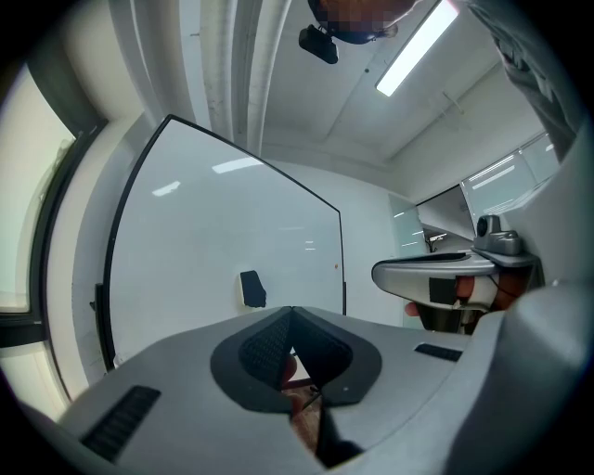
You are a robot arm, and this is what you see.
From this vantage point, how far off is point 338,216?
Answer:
About 1089 mm.
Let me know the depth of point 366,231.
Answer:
About 1622 mm.
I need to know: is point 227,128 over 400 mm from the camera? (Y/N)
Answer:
Y.
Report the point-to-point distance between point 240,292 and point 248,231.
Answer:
About 217 mm.
